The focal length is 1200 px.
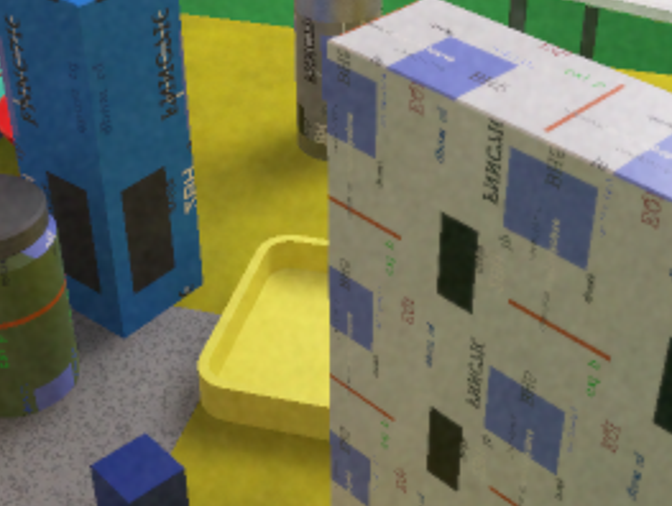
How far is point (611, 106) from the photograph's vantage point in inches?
13.83

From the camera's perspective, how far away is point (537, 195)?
347mm

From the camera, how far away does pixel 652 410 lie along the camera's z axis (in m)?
0.350

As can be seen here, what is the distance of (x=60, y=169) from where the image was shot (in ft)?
2.227

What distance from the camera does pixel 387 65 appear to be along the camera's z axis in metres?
0.372
